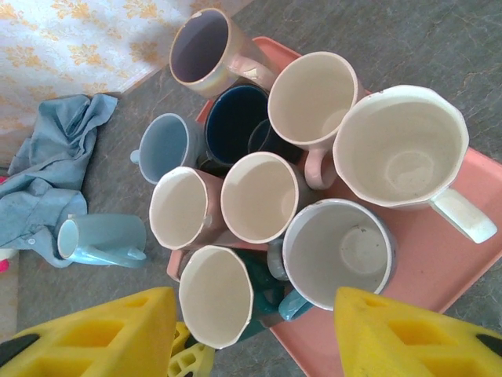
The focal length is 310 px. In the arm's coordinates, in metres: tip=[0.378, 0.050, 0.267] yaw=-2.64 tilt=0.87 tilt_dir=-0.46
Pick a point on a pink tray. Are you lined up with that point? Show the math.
Pink tray: at (440, 263)
Where the gripper would land if lowered vertically: (398, 269)
Error right in the picture ≈ 0.036 m
Error up in the picture ≈ 0.005 m
Picture right, in the arm's axes = (cos(yaw), sin(yaw)) = (cos(-2.64), sin(-2.64)) = (-0.877, -0.481)
Picture up, in the arm's axes = (-sin(yaw), cos(yaw)) = (0.481, -0.877)
Move = error right × picture right + error up × picture up = 0.036 × (-0.877, -0.481) + 0.005 × (0.481, -0.877) = (-0.029, -0.022) m
Target = tip + move = (0.378, 0.050) + (-0.029, -0.022) = (0.349, 0.028) m
Distance to move = √((-0.029)² + (-0.022)²) = 0.036 m
Lined up (within 0.02 m)? 0.036 ≥ 0.02, so no
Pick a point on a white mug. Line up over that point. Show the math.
White mug: at (265, 190)
Where the gripper would land if lowered vertically: (398, 269)
Error right in the picture ≈ -0.109 m
Error up in the picture ≈ 0.079 m
Picture right, in the arm's axes = (cos(yaw), sin(yaw)) = (cos(-2.64), sin(-2.64)) = (-0.877, -0.481)
Picture up, in the arm's axes = (-sin(yaw), cos(yaw)) = (0.481, -0.877)
Move = error right × picture right + error up × picture up = -0.109 × (-0.877, -0.481) + 0.079 × (0.481, -0.877) = (0.134, -0.017) m
Target = tip + move = (0.378, 0.050) + (0.134, -0.017) = (0.512, 0.033) m
Distance to move = √(0.134² + (-0.017)²) = 0.135 m
Lined up already (within 0.02 m)? 0.135 ≥ 0.02, so no
